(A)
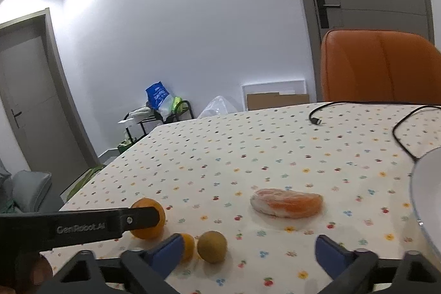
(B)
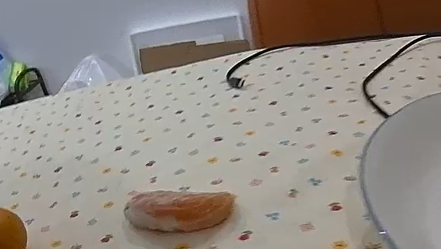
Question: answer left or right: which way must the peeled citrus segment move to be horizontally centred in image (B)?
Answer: right

